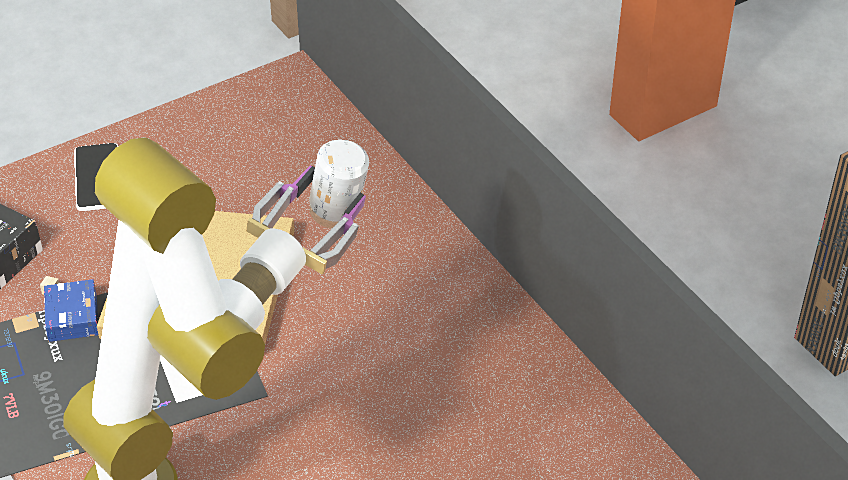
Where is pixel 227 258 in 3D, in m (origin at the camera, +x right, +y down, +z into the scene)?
(-0.288, 0.027, 2.391)

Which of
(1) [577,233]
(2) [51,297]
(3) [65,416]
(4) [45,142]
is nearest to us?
(3) [65,416]

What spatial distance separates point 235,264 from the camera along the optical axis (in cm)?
238.3

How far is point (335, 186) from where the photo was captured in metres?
2.02

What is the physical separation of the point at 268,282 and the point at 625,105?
7.108 feet

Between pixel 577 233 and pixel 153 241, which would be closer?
pixel 153 241

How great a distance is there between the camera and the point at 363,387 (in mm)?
2261

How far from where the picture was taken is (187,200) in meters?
1.79

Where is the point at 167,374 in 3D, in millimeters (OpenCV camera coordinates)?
(-358, 188, 2273)

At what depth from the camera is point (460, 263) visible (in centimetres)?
242.8

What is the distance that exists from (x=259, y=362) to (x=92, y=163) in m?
0.80

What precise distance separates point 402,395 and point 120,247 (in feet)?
1.82

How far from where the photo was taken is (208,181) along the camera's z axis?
255.0 cm

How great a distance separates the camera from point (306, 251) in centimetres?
197.8

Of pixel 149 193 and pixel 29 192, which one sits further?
pixel 29 192

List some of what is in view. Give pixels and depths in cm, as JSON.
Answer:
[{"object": "jar", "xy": [337, 180], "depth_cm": 201.2}]

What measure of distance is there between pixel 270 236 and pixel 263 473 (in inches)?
14.64

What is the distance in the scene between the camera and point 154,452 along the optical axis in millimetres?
2013
